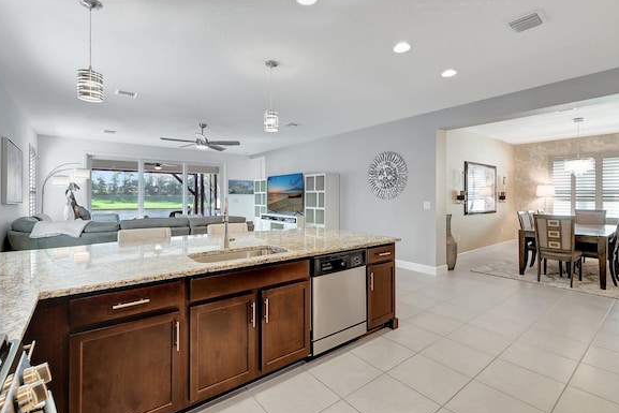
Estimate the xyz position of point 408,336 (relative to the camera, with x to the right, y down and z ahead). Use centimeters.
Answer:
(92, 121, 274)

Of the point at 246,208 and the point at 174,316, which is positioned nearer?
the point at 174,316

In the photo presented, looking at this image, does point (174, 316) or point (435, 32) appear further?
point (435, 32)

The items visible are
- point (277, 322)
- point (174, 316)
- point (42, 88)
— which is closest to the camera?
point (174, 316)

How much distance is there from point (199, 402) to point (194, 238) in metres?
1.46

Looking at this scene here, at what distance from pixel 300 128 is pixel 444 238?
3.34 m

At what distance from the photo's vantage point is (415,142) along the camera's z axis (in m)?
4.91

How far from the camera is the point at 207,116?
497 centimetres

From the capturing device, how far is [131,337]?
1.56 meters

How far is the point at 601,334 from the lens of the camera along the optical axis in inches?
107

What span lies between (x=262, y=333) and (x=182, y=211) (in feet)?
23.7

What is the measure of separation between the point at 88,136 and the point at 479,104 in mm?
7976

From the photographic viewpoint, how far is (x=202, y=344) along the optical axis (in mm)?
1776

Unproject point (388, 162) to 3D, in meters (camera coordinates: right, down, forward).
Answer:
(1.46, -0.81, 5.33)

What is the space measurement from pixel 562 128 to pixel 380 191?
3926mm

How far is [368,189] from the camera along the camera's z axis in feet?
19.0

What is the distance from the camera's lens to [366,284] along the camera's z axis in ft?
8.67

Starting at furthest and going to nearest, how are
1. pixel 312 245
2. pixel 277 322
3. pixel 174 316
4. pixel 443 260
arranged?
1. pixel 443 260
2. pixel 312 245
3. pixel 277 322
4. pixel 174 316

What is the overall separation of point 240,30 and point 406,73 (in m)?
1.83

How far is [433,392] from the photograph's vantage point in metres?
1.97

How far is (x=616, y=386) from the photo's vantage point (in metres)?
1.99

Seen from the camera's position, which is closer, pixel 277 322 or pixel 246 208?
pixel 277 322

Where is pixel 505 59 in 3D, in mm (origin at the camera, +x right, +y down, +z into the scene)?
(1953, -1464, 2843)
